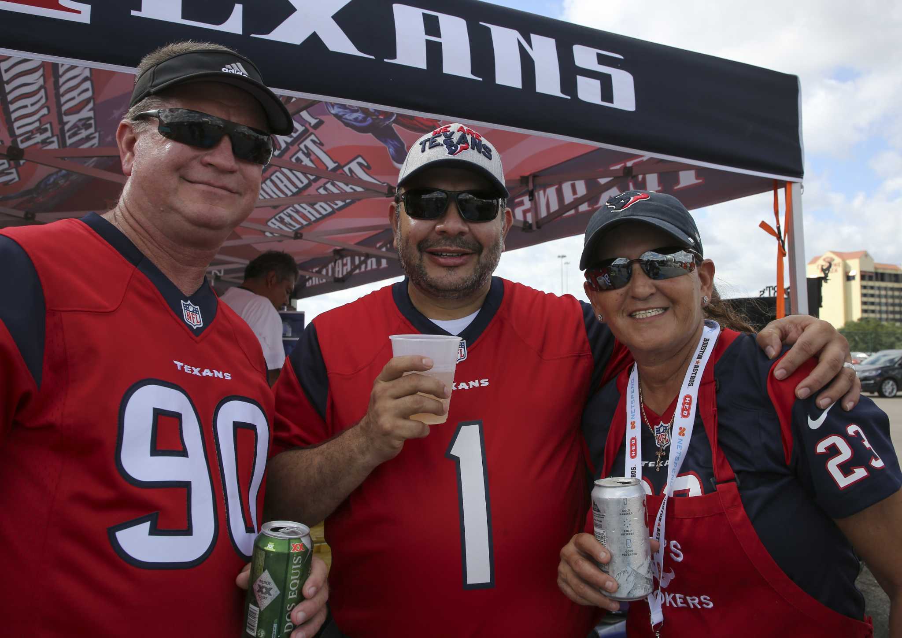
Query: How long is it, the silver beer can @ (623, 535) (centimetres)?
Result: 12.2 cm.
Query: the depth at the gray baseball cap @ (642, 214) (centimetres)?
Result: 78.7 cm.
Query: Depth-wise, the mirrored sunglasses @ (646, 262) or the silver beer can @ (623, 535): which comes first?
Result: The silver beer can.
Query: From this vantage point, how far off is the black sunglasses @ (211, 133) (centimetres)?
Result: 75.4 cm.
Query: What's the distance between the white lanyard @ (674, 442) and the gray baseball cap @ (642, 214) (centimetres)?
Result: 26.1 cm.
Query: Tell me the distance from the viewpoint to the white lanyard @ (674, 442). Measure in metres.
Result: 0.762 m.
